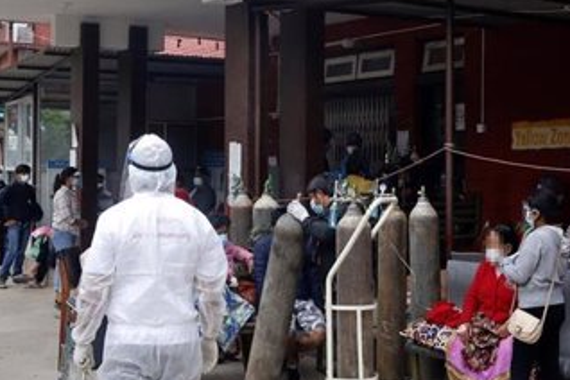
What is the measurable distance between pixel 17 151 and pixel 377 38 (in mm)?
11006

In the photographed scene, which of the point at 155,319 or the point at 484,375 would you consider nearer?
the point at 155,319

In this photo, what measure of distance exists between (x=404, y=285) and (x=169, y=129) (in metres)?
12.2

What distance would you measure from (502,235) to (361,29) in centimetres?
784

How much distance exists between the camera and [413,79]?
13673 mm

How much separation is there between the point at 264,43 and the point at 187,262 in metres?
6.37

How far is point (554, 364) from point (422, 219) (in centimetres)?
179

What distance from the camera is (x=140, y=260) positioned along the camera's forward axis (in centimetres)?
482

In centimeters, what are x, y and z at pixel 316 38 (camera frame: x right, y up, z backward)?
(34, 166, -1121)

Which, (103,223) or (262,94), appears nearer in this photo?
(103,223)

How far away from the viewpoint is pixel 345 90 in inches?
592

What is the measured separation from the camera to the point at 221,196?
17.5 metres

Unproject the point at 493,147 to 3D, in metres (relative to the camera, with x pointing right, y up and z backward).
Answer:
(2.55, 0.52, -12.53)

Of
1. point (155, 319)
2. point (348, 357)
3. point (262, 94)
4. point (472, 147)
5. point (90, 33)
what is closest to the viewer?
point (155, 319)

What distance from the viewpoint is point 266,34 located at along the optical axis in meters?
11.1

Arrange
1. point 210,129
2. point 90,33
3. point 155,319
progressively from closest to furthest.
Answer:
point 155,319 < point 90,33 < point 210,129

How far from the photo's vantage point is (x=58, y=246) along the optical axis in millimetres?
13679

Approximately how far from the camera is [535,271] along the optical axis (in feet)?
21.8

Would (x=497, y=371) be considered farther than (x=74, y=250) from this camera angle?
No

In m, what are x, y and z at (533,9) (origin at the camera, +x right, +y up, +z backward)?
(2.56, 1.86, -10.49)

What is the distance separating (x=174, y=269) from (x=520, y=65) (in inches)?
325

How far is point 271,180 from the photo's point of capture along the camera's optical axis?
10682 mm

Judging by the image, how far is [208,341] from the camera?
211 inches
